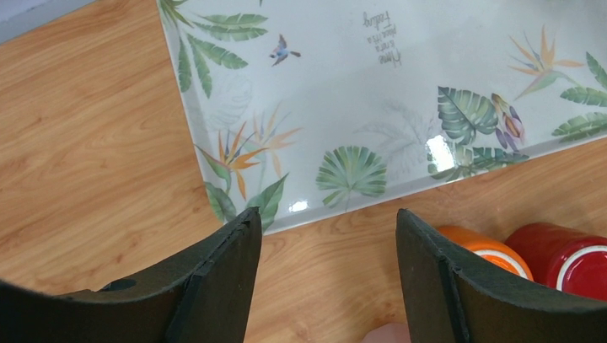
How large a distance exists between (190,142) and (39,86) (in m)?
0.18

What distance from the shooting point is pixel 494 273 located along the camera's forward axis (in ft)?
0.27

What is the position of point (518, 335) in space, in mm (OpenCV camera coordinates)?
(32, 25, 52)

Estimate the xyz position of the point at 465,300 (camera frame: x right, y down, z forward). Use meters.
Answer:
(0.033, 0.026, 0.071)

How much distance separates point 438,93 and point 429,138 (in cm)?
4.7

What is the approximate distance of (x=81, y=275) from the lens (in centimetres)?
39.9

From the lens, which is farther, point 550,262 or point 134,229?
point 134,229

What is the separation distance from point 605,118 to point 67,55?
0.57m

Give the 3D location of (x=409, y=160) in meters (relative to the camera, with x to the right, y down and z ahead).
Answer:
(0.108, -0.011, 0.362)

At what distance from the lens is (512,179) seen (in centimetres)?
35.6

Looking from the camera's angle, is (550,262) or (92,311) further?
(550,262)

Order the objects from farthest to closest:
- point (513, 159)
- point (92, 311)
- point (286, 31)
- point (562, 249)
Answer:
point (286, 31) > point (513, 159) > point (562, 249) > point (92, 311)

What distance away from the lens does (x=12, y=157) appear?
1.353 feet

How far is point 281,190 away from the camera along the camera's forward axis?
376mm

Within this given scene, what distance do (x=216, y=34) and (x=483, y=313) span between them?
1.274ft

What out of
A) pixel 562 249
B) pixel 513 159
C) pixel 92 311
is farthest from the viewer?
pixel 513 159

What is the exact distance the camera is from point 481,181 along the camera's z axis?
0.36 meters

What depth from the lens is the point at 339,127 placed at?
0.37 m

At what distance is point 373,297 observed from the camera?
1.202 feet

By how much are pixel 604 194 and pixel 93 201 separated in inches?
20.91

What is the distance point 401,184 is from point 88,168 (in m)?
0.33

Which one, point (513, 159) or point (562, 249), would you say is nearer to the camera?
point (562, 249)

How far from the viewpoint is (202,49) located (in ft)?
1.28
